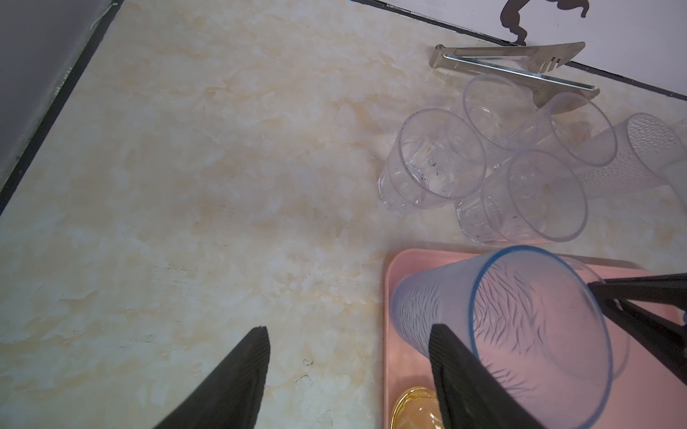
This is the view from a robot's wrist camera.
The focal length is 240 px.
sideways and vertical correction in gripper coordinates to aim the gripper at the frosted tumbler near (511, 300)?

Move 4.9 inches to the right and 2.1 inches down.

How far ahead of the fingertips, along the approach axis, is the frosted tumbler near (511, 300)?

Looks like 2.7 inches.

